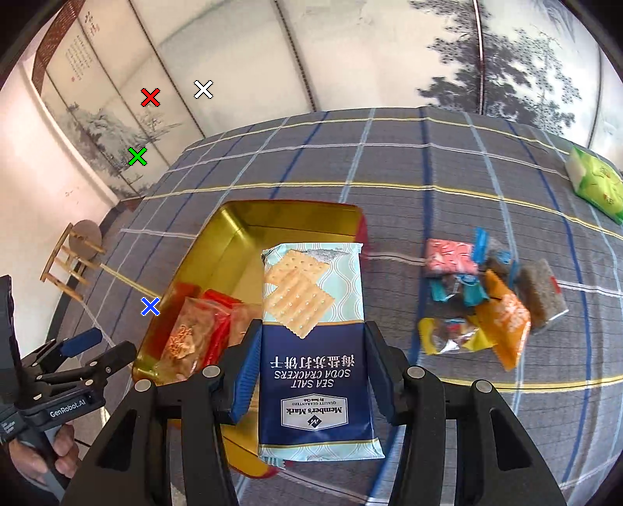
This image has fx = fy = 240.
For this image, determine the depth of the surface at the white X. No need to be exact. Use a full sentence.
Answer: Seen from the camera, the surface at the white X lies at a depth of 62 centimeters.
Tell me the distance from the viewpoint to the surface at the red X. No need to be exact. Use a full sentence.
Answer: Along the camera's viewing axis, the surface at the red X is 69 centimeters out.
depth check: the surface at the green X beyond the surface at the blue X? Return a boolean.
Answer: true
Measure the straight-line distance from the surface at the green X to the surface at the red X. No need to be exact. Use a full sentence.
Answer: In the real scene, the surface at the green X and the surface at the red X are separated by 52 centimeters, point to point.
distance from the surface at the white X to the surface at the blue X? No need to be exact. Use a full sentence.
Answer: A string stretched from the surface at the white X to the surface at the blue X would measure 77 centimeters.
